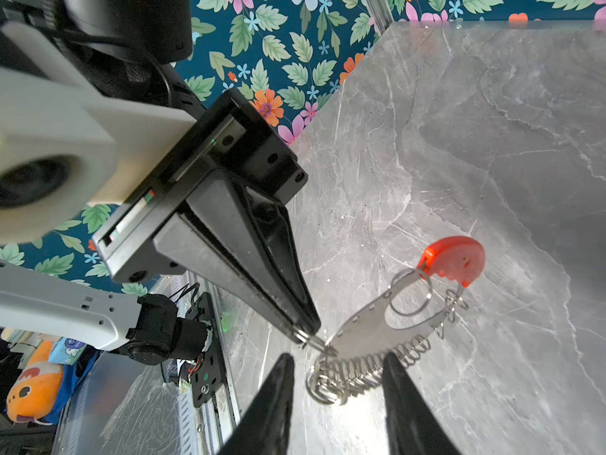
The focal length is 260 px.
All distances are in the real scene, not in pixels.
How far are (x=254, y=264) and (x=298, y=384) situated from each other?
0.306m

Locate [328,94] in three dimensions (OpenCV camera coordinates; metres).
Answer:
(0.077, -0.354, 0.707)

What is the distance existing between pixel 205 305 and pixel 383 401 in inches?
16.06

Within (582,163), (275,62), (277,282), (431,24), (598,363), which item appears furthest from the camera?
(275,62)

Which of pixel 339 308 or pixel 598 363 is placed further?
pixel 339 308

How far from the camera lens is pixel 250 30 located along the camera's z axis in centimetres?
57.4

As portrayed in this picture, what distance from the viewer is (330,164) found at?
51.5cm

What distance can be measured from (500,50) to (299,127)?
483 mm

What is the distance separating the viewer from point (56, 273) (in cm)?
69.1

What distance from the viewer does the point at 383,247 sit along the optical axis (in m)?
0.358

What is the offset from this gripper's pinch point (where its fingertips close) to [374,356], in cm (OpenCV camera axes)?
(2.4, 1.1, 2.8)

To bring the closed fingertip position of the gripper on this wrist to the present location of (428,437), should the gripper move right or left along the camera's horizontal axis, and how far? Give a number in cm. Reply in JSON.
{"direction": "right", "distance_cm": 1.8}

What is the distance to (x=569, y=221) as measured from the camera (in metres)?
0.228

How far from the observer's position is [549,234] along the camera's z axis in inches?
9.26

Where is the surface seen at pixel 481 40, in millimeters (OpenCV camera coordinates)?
(309, -303, 396)

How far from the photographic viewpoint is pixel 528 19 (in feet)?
1.203

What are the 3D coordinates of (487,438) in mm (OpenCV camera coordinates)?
(164, 175, 212)

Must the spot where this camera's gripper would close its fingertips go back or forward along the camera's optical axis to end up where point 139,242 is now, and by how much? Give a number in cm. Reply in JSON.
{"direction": "forward", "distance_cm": 3.2}

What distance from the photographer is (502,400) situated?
0.214 metres

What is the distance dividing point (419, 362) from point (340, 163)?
1.139 ft

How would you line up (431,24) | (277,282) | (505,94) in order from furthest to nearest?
1. (431,24)
2. (505,94)
3. (277,282)

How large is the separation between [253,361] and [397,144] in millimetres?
416

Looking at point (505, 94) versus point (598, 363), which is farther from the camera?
point (505, 94)

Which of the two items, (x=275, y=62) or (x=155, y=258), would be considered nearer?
(x=155, y=258)

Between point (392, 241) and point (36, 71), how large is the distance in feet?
1.140

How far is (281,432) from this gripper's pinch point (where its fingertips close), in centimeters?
2.5

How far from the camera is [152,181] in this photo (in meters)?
0.130
